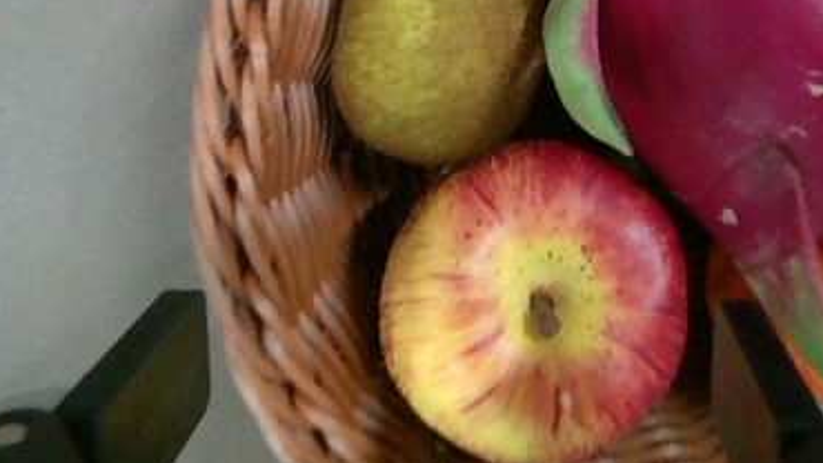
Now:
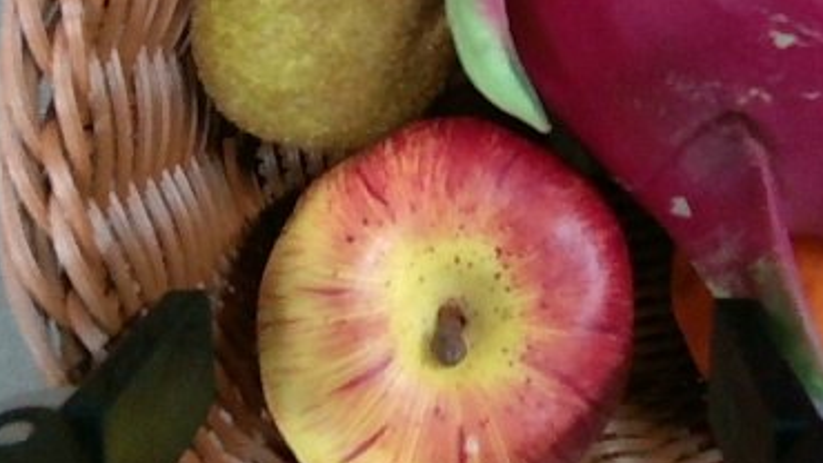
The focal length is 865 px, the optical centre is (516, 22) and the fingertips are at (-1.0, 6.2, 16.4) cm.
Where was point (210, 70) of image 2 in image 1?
[349, 98]
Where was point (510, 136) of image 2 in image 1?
[590, 156]
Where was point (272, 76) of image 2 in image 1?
[404, 105]
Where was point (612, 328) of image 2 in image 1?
[673, 311]
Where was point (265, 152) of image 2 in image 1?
[373, 164]
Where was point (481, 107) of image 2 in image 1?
[568, 133]
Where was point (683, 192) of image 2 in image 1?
[732, 205]
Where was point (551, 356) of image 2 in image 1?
[626, 332]
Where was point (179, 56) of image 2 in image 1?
[315, 85]
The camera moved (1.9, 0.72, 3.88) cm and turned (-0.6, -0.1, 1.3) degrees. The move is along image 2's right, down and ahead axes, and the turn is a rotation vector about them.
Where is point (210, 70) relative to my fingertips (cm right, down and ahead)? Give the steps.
Match in image 1: (349, 98)
Lens distortion: small
With the camera's turn undone = (349, 98) rotated by (0.6, 0.1, -1.3) degrees = (352, 93)
Disparity in x = 352 - 210 = 142 px
Pixels from centre = 352 - 516 = -164 px
Depth = (focal length * move right - pixels from centre * move ahead) / disparity = (865 * 1.9 - (-164) * 3.88) / 142 = (1643.5 - (-636.32)) / 142 = 2279.82 / 142 = 16.1 cm
Right of the camera = (x - centre x) * depth / focal length = (210 - 516) * 16.1 / 865 = -5.7 cm
Down from the camera = (y - centre y) * depth / focal length = (70 - 22) * 16.1 / 865 = 0.9 cm
Offset = (right, down, depth) - fingertips = (-5.7, 0.9, 16.1) - (-1.0, 6.2, 16.4) = (-4.7, -5.3, -0.3) cm
Is that point where the fingertips would close? no
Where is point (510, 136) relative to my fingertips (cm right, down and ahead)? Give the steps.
Match in image 1: (590, 156)
Lens distortion: small
With the camera's turn undone = (590, 156) rotated by (0.6, 0.1, -1.3) degrees = (594, 145)
Disparity in x = 594 - 510 = 84 px
Pixels from centre = 594 - 516 = 78 px
Depth = (focal length * move right - pixels from centre * move ahead) / disparity = (865 * 1.9 - 78 * 3.88) / 84 = (1643.5 - 302.64) / 84 = 1340.86 / 84 = 16.0 cm
Right of the camera = (x - centre x) * depth / focal length = (510 - 516) * 16.0 / 865 = -0.1 cm
Down from the camera = (y - centre y) * depth / focal length = (136 - 22) * 16.0 / 865 = 2.1 cm
Offset = (right, down, depth) - fingertips = (-0.1, 2.1, 16.0) - (-1.0, 6.2, 16.4) = (0.9, -4.1, -0.4) cm
Is that point where the fingertips would close? no
